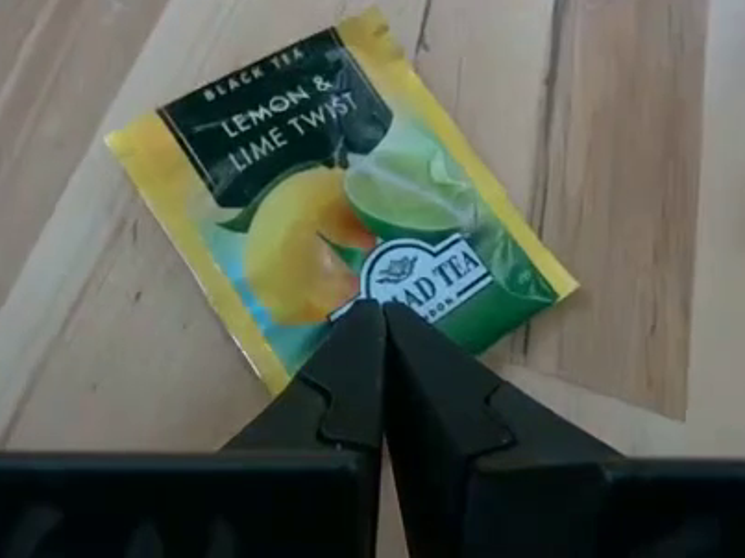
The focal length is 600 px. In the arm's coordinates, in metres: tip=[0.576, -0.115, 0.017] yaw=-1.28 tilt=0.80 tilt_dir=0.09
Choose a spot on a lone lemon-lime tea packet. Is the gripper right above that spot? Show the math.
Lone lemon-lime tea packet: at (341, 196)
Spot straight below the gripper: (390, 334)
Offset right in the picture ~ -0.011 m
Offset up in the picture ~ 0.024 m
Picture right, in the arm's axes = (cos(yaw), sin(yaw)) = (cos(-1.28), sin(-1.28)) = (0.287, -0.958)
Picture up, in the arm's axes = (-sin(yaw), cos(yaw)) = (0.958, 0.287)
Move = offset right * picture right + offset up * picture up = -0.011 * (0.287, -0.958) + 0.024 * (0.958, 0.287) = (0.020, 0.017) m
Target = tip + move = (0.576, -0.115) + (0.020, 0.017) = (0.596, -0.098) m
Length of the move = sqrt(0.020**2 + 0.017**2) = 0.026 m
Lined up (within 0.02 m)? 0.026 >= 0.02, so no
